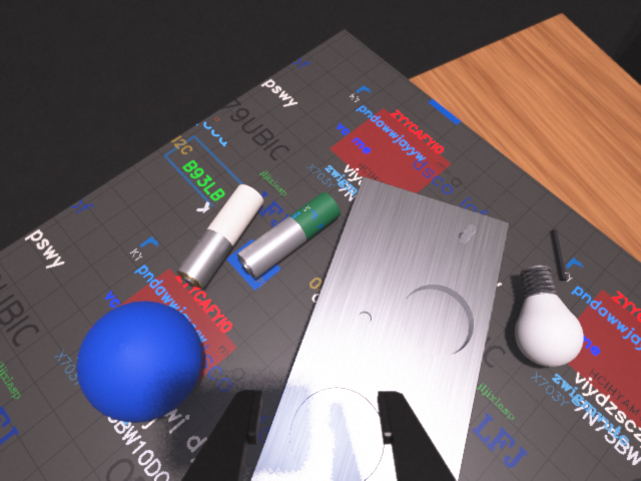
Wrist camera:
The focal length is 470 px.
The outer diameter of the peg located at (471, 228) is 0.5 centimetres.
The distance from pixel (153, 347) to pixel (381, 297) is 11.2 centimetres.
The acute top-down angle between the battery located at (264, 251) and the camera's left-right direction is 41°.
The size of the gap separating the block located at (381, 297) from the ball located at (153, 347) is 4.1 centimetres.
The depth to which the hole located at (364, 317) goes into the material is 0.3 centimetres.
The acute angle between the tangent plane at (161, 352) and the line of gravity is 55°.
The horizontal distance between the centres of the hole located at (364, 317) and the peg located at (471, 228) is 7.2 centimetres.
